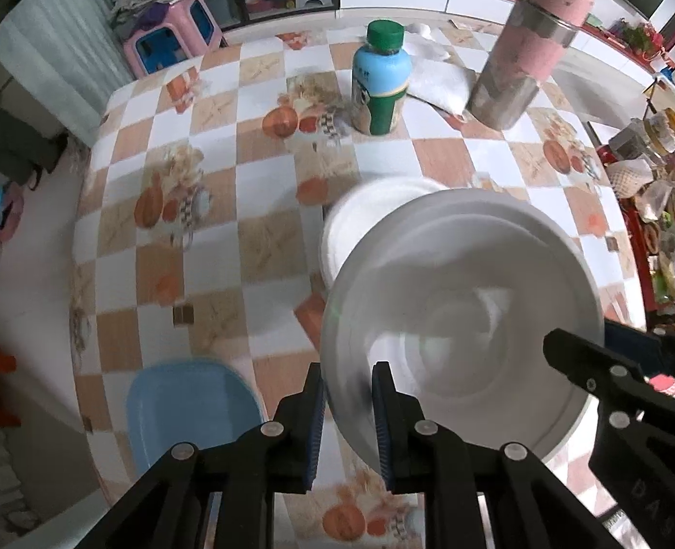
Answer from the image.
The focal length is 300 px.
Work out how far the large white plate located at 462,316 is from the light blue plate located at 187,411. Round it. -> roughly 24 centimetres
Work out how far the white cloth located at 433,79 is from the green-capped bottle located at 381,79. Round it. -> roughly 12 centimetres
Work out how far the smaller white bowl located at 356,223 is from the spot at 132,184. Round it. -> roughly 28 centimetres
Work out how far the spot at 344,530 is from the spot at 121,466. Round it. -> roughly 26 centimetres
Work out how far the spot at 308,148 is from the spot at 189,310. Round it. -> roughly 20 centimetres
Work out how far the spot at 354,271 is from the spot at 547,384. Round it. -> roughly 12 centimetres
